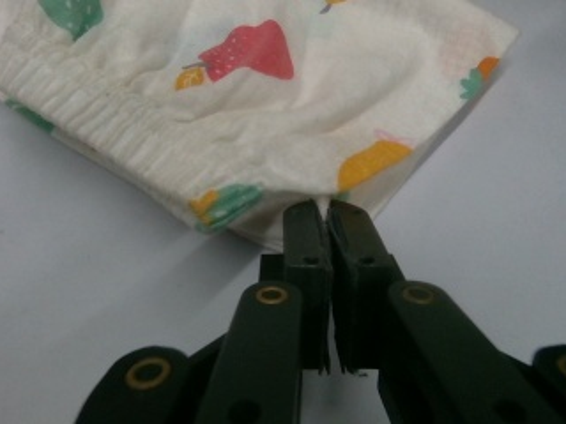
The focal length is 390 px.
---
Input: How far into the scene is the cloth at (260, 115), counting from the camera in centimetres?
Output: Around 10.5 centimetres
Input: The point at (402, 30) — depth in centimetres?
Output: Around 13.2 centimetres
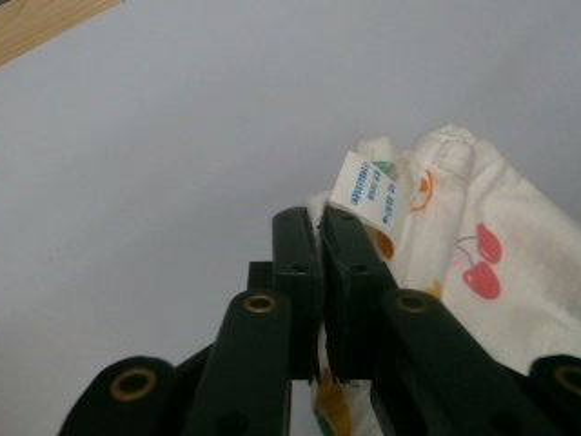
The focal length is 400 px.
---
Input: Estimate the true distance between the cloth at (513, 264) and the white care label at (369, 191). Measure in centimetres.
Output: Around 6.1 centimetres
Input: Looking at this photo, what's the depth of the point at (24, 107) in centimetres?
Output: Around 25.9 centimetres
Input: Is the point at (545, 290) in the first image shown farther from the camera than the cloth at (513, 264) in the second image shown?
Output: No
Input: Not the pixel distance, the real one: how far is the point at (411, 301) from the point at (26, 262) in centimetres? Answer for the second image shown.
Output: Around 22.0 centimetres
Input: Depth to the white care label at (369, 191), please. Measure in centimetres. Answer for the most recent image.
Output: Around 13.0 centimetres
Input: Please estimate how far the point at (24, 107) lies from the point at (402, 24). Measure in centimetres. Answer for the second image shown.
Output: Around 28.4 centimetres
